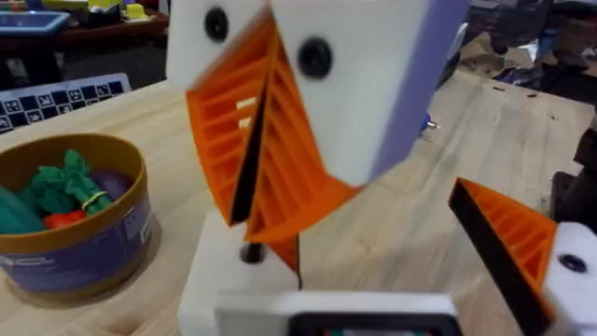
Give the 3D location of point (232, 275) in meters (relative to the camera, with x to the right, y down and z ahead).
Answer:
(-0.019, 0.031, 0.103)

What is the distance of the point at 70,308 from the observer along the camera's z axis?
0.29 m

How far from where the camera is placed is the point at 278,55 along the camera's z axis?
4.60 inches

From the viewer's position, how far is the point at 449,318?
8.1 centimetres

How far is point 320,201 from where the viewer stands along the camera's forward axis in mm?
120

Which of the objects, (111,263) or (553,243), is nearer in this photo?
(553,243)

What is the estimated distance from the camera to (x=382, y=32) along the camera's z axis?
86mm

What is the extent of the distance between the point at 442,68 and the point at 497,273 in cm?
8.2

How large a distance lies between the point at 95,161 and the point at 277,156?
0.30 metres

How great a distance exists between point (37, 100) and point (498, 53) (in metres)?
1.70

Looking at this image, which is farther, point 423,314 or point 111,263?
point 111,263

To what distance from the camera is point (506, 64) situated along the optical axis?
1.13 m

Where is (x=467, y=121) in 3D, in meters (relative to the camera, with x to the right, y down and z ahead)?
(0.326, -0.094, 0.645)

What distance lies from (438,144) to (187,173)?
0.40m

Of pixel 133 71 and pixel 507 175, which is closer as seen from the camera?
pixel 507 175

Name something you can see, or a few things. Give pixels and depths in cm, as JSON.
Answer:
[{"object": "orange wedge", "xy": [508, 244], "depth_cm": 13.3}, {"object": "checkered board", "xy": [56, 93], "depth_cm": 133.0}, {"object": "empty holder", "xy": [373, 304], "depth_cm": 8.2}]

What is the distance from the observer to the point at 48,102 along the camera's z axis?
1.33 meters

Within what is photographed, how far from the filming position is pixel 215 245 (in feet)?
0.38
